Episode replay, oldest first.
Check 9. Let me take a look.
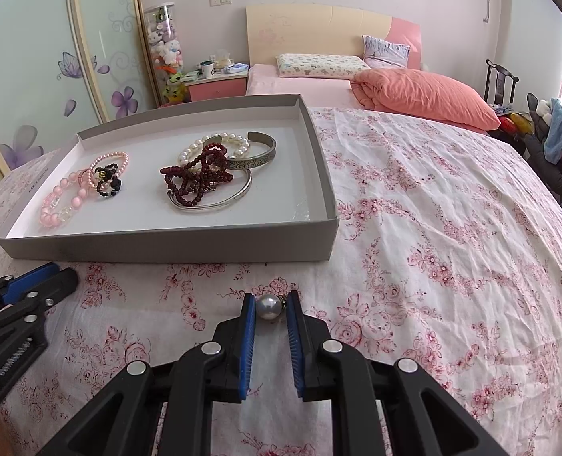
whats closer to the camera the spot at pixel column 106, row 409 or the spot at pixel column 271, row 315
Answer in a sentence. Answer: When the spot at pixel column 106, row 409 and the spot at pixel column 271, row 315 are compared by distance to the camera, the closer is the spot at pixel column 106, row 409.
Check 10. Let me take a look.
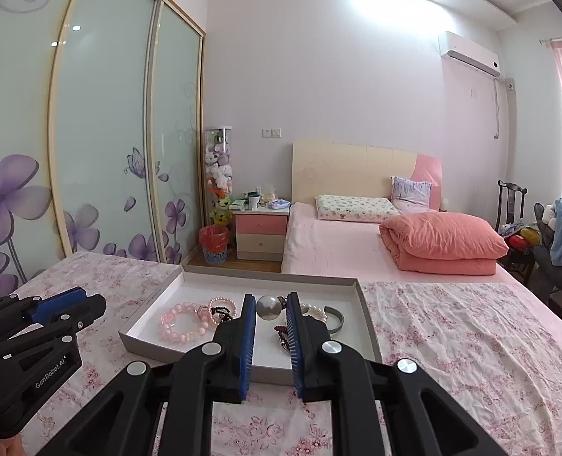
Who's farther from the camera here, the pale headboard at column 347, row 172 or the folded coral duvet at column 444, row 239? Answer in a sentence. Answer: Of the pale headboard at column 347, row 172 and the folded coral duvet at column 444, row 239, the one sitting further away is the pale headboard.
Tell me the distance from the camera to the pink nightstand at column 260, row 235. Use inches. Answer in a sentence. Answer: Judging by eye, the pink nightstand at column 260, row 235 is 81.0 inches from the camera.
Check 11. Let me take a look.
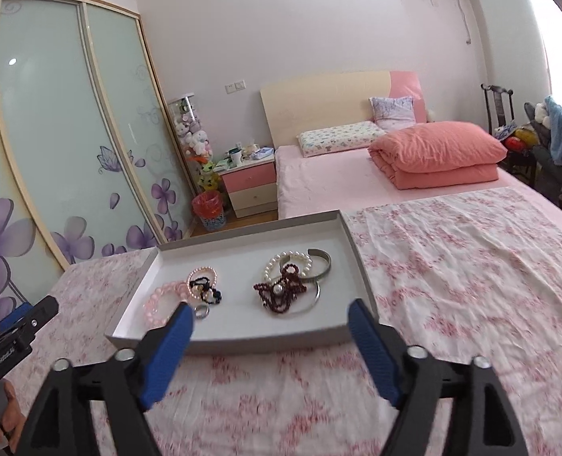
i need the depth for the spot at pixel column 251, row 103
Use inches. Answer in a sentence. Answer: The range from the camera to the spot at pixel column 251, row 103 is 77.0 inches.
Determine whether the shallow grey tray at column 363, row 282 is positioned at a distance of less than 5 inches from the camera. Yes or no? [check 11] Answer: No.
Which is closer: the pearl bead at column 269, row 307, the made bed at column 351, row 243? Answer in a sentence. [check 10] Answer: Between the made bed at column 351, row 243 and the pearl bead at column 269, row 307, the nearer to the camera turns out to be the pearl bead.
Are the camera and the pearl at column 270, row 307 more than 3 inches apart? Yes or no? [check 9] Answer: Yes.
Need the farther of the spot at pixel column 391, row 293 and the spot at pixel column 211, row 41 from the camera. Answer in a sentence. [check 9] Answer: Out of the spot at pixel column 391, row 293 and the spot at pixel column 211, row 41, the one further from the camera is the spot at pixel column 211, row 41.
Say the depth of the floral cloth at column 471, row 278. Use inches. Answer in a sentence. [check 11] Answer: Relative to the camera, the floral cloth at column 471, row 278 sits at a depth of 9.0 inches.
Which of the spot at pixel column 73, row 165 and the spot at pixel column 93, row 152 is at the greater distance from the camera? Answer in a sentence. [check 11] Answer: Of the spot at pixel column 73, row 165 and the spot at pixel column 93, row 152, the one with the larger depth is the spot at pixel column 93, row 152.
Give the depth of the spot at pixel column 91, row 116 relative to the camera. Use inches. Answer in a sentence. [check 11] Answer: The spot at pixel column 91, row 116 sits 40.4 inches from the camera.
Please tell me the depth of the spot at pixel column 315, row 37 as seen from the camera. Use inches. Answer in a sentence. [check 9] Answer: Measured from the camera, the spot at pixel column 315, row 37 is 59.0 inches away.
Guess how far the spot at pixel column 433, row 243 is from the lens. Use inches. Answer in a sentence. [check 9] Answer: Along the camera's viewing axis, the spot at pixel column 433, row 243 is 5.9 inches out.
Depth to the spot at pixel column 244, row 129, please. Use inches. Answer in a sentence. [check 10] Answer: The spot at pixel column 244, row 129 lies at roughly 84.4 inches from the camera.
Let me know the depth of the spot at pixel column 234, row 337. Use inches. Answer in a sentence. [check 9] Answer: The spot at pixel column 234, row 337 sits 3.1 inches from the camera.
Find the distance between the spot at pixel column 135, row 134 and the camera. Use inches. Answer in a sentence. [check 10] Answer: The distance between the lens and the spot at pixel column 135, row 134 is 49.4 inches.
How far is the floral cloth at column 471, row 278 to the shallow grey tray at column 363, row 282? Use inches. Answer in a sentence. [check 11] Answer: The real-world distance between the floral cloth at column 471, row 278 and the shallow grey tray at column 363, row 282 is approximately 5.7 inches.
